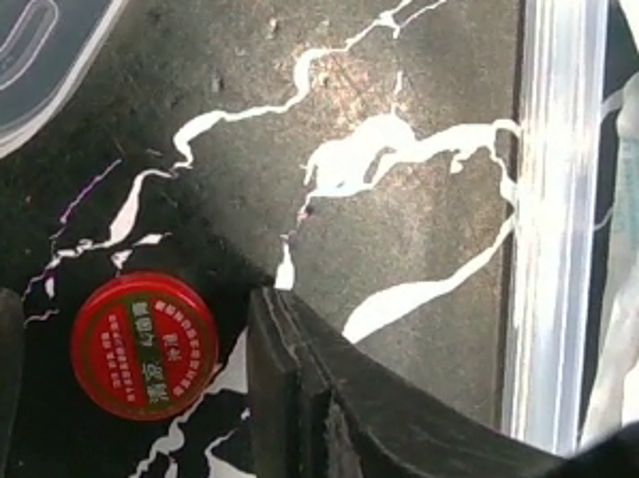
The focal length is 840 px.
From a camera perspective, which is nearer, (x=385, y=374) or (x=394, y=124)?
(x=385, y=374)

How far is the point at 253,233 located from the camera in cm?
15.2

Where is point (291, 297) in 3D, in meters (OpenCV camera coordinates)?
(-0.005, 0.010, 0.139)

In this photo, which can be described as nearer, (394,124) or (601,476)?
(601,476)

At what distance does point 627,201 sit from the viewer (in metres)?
0.162

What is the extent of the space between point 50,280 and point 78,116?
3.0 cm

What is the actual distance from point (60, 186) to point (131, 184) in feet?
0.041

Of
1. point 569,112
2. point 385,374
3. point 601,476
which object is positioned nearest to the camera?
point 601,476

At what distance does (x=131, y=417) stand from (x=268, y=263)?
0.037 metres

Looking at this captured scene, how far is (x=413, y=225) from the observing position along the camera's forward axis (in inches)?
6.16

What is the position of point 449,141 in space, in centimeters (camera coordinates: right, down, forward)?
(2.3, -1.7, 15.5)

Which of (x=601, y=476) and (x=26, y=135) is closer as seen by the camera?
(x=601, y=476)

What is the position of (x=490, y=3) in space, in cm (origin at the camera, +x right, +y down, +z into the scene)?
(2.9, -4.1, 15.2)

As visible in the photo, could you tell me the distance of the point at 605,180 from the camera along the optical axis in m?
0.161

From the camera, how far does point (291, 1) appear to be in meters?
0.145

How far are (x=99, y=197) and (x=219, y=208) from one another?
2.1 cm

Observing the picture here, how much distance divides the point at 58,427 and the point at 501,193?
0.092 metres

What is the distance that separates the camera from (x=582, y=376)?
168mm

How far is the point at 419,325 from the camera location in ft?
0.527

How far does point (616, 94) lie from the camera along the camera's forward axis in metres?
0.158

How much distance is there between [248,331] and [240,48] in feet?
0.160

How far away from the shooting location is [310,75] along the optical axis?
0.148m

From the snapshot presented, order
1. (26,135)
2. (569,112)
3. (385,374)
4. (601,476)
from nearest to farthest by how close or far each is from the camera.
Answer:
1. (601,476)
2. (385,374)
3. (26,135)
4. (569,112)
